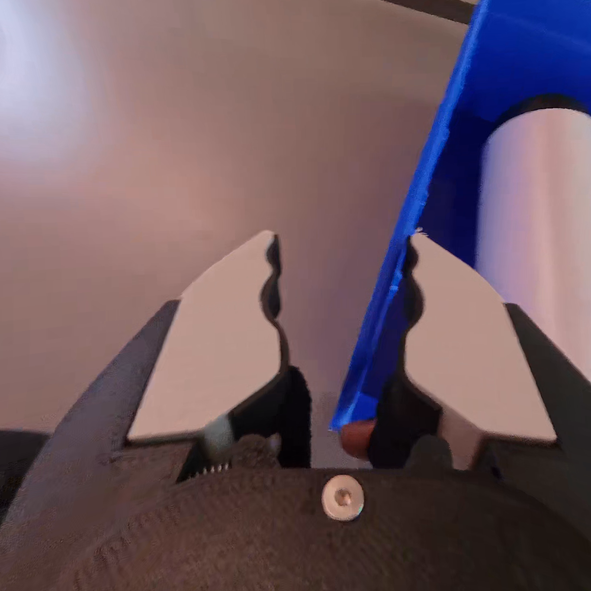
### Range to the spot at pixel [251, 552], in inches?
2 inches

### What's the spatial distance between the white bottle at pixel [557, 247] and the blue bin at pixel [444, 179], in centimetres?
12 centimetres

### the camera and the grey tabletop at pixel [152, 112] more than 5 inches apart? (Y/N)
Y

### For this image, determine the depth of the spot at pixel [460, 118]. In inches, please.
11 inches

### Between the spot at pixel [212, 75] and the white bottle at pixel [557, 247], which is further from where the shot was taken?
the spot at pixel [212, 75]

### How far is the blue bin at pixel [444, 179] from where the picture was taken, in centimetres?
25 centimetres

